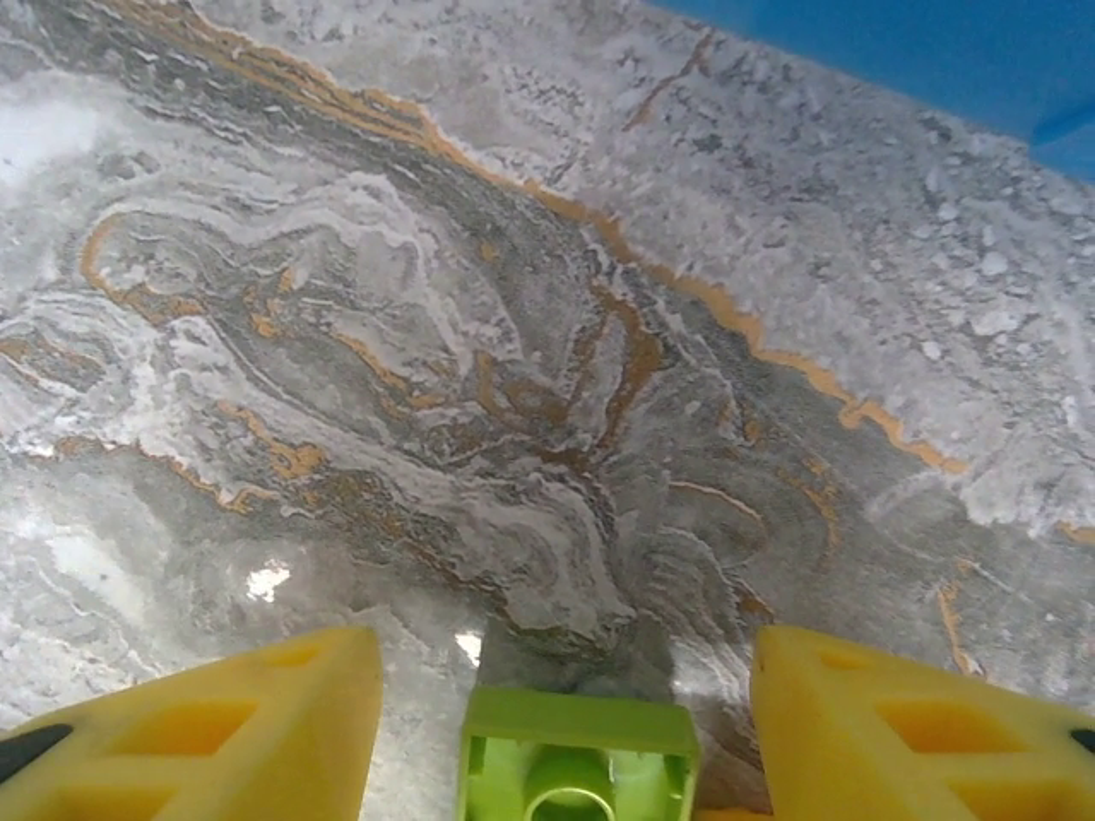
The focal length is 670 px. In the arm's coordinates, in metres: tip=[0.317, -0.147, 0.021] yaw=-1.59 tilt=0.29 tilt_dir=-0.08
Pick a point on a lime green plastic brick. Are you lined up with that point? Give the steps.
Lime green plastic brick: at (544, 756)
Where the gripper would land: (564, 640)
Error right in the picture ≈ -0.003 m
Error up in the picture ≈ -0.014 m
Picture right, in the arm's axes = (cos(yaw), sin(yaw)) = (cos(-1.59), sin(-1.59)) = (-0.019, -1.000)
Picture up, in the arm's axes = (-sin(yaw), cos(yaw)) = (1.000, -0.019)
Move = error right × picture right + error up × picture up = -0.003 × (-0.019, -1.000) + (-0.014) × (1.000, -0.019) = (-0.014, 0.003) m
New position = tip + move = (0.317, -0.147) + (-0.014, 0.003) = (0.303, -0.144) m
Distance to move = √((-0.014)² + 0.003²) = 0.014 m
Lined up (within 0.02 m)? 0.014 < 0.02, so yes
